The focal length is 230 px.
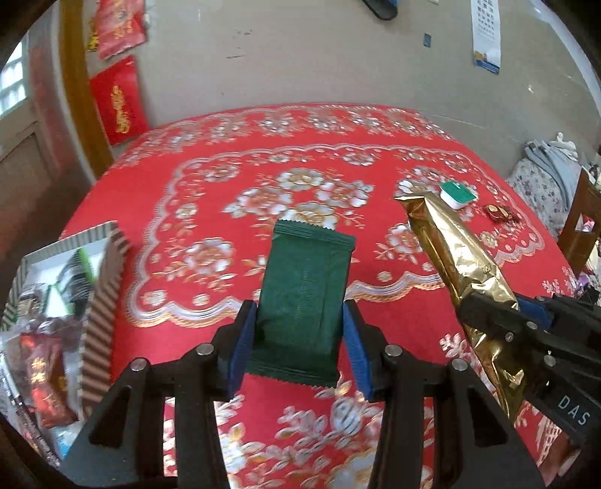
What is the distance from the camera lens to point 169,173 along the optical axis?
1.006ft

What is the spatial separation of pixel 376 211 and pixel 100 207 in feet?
1.309

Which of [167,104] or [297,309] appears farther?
[167,104]

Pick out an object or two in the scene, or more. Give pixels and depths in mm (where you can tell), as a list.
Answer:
- striped box (101, 301)
- green packet (306, 285): 121 mm

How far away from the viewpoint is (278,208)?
0.241 meters

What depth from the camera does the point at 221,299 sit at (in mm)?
170

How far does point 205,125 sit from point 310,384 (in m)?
0.540

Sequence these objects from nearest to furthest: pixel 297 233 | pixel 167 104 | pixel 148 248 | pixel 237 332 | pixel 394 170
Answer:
pixel 237 332, pixel 297 233, pixel 148 248, pixel 394 170, pixel 167 104

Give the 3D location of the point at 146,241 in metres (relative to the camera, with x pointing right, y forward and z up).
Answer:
(-0.164, 0.213, 0.007)

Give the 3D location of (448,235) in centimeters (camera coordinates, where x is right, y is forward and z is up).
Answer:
(8.9, 11.6, 0.8)

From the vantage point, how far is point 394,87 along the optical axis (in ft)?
1.729

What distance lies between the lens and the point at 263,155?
32.5 cm

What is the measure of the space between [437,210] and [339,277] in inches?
2.93

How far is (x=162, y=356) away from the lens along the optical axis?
13.6cm

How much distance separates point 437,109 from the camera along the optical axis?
1.891 ft

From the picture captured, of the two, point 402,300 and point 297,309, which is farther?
point 402,300

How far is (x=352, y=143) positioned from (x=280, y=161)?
139mm

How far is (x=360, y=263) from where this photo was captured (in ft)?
0.637
